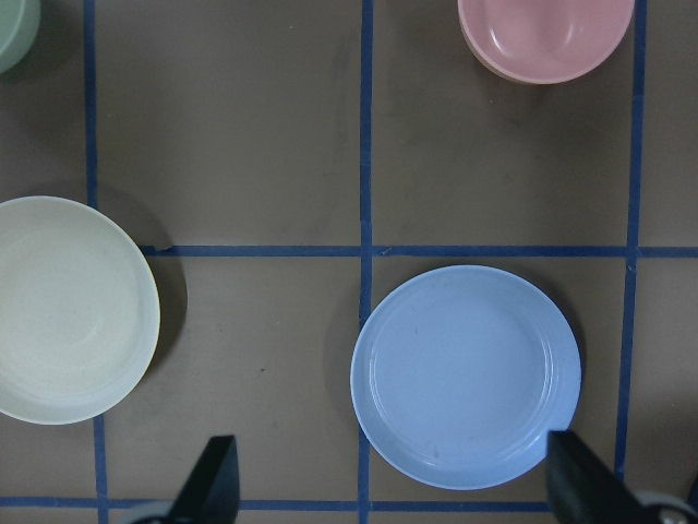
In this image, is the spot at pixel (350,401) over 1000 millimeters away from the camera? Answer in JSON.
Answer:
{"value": false}
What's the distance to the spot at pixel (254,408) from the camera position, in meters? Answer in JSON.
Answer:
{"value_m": 0.470}
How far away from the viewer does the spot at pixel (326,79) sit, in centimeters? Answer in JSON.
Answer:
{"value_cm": 44.7}
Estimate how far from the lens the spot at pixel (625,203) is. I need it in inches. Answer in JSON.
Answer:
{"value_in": 17.9}
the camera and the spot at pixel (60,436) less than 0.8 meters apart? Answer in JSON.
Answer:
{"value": true}
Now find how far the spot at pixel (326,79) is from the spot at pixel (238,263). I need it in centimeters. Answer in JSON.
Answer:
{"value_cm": 18.3}
